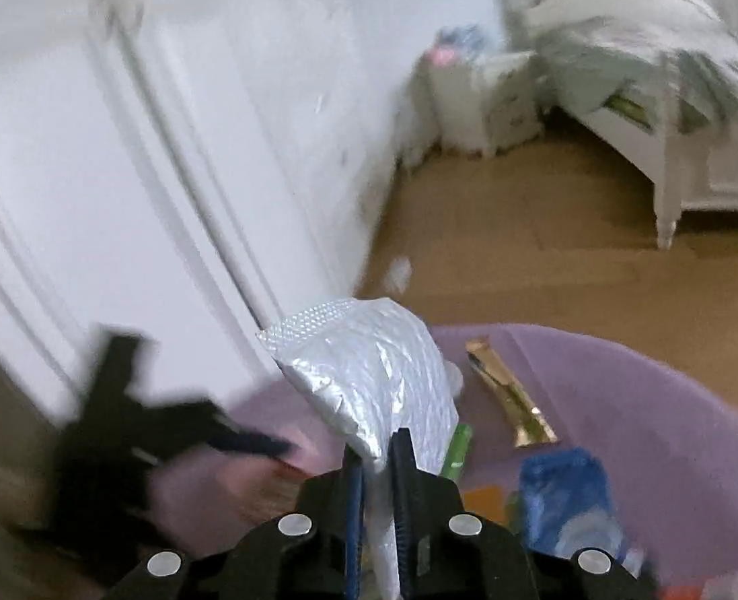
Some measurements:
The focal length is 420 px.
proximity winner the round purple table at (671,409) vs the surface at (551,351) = round purple table at (671,409)
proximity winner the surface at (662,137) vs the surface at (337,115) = surface at (662,137)
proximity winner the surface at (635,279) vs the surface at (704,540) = surface at (704,540)
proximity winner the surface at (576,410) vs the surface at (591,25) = surface at (576,410)
